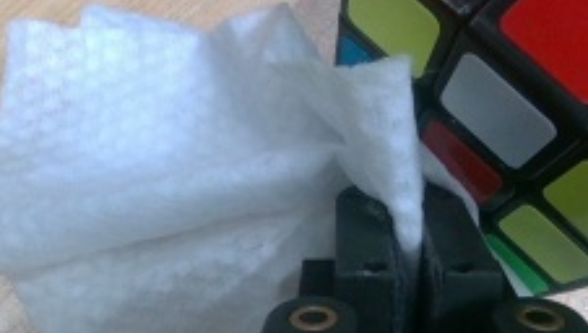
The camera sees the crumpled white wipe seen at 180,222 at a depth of 10.4 cm.
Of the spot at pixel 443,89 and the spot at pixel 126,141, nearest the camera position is the spot at pixel 443,89.
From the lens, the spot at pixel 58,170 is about 11.1 cm away.
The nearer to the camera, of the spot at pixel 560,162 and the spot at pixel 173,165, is the spot at pixel 560,162.
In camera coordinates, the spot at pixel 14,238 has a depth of 9.9 cm.
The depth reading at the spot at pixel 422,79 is 7.2 cm.
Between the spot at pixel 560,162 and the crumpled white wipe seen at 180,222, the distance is 6.6 cm.
